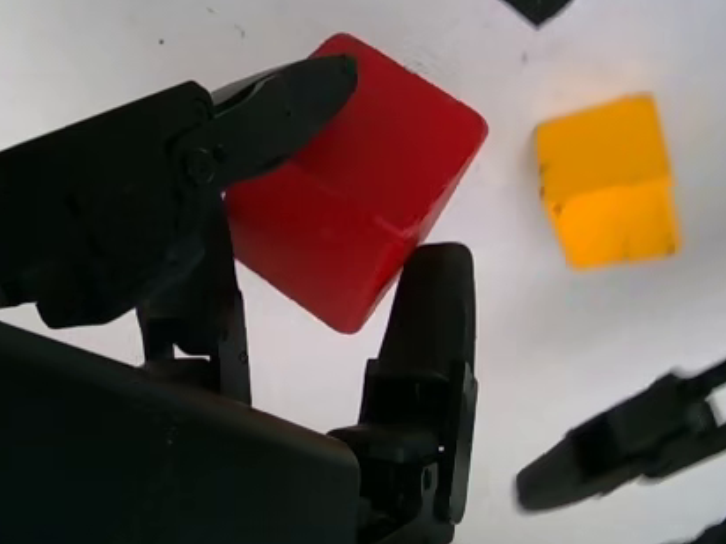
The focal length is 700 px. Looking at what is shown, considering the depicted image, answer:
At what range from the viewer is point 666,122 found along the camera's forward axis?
30.5cm

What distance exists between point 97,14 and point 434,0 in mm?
139

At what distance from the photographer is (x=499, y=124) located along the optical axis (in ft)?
1.029

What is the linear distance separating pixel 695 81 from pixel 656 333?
19.7 centimetres

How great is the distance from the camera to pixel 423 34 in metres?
0.278

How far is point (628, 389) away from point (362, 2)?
1.160ft

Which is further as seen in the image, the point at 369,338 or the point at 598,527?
the point at 598,527

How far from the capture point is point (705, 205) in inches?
13.53

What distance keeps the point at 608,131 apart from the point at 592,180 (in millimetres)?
25

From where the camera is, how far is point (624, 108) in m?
0.291

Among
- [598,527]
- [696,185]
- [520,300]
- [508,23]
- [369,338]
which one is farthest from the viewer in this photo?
[598,527]

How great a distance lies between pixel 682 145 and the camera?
12.37 inches

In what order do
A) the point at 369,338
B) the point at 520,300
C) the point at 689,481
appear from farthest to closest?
the point at 689,481, the point at 369,338, the point at 520,300

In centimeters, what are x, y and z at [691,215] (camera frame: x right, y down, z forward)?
(15.9, -2.7, 35.1)

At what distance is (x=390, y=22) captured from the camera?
0.275 metres

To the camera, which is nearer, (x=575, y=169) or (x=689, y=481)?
(x=575, y=169)

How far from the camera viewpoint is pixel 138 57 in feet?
0.975

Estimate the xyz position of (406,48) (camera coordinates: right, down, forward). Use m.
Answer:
(0.017, -0.091, 0.285)

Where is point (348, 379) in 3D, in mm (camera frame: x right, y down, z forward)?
(-12, 83, 534)

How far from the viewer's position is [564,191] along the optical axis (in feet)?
0.923

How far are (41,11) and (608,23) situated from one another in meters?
0.229

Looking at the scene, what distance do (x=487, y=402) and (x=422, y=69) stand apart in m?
0.321
